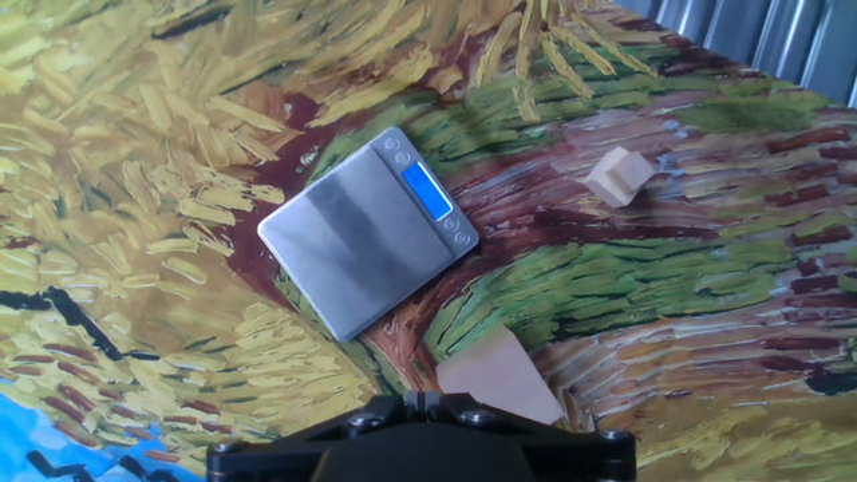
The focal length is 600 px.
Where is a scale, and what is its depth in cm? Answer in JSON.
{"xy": [367, 234], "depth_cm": 42.9}
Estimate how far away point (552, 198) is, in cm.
44.3
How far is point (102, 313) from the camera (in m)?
0.434
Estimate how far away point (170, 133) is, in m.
0.439
